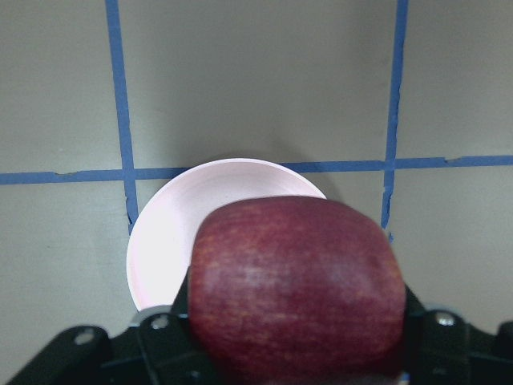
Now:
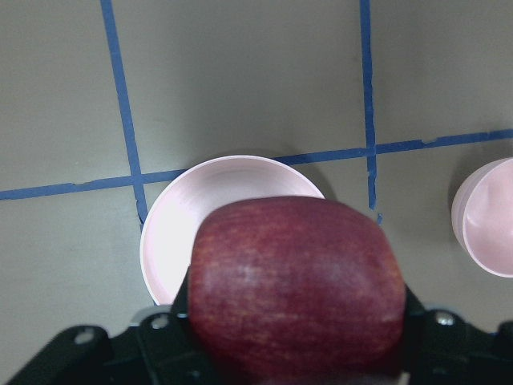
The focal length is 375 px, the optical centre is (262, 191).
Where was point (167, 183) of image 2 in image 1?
[162, 181]
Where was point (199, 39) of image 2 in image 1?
[212, 23]
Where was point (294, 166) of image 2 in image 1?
[303, 174]
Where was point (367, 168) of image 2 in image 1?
[383, 183]
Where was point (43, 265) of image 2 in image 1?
[15, 260]
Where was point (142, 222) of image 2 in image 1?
[131, 222]
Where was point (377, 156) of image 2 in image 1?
[396, 170]
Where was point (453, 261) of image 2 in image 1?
[462, 289]
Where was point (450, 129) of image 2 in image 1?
[476, 148]
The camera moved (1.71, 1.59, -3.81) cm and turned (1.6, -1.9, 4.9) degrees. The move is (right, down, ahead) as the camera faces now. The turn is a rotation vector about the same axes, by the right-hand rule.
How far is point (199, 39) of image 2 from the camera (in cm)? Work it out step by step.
Same point in image 1: (212, 23)
Lens distortion: small
Corrected for the turn = (212, 23) rotated by (-1.6, 1.9, -4.9) degrees = (212, 40)
Shift in x = 212 - 199 = 13 px
Pixels from centre = 212 - 262 = -50 px
Depth = (focal length * move right - pixels from centre * move ahead) / shift = (375 * 1.71 - (-50) * (-3.81)) / 13 = (641.25 - 190.5) / 13 = 450.75 / 13 = 34.7 cm
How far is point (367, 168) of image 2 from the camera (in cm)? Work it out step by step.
Same point in image 1: (383, 183)
Lens distortion: small
Corrected for the turn = (383, 183) rotated by (-1.6, 1.9, -4.9) degrees = (396, 182)
Shift in x = 396 - 367 = 29 px
Pixels from centre = 396 - 262 = 134 px
Depth = (focal length * move right - pixels from centre * move ahead) / shift = (375 * 1.71 - 134 * (-3.81)) / 29 = (641.25 - (-510.54)) / 29 = 1151.79 / 29 = 39.7 cm
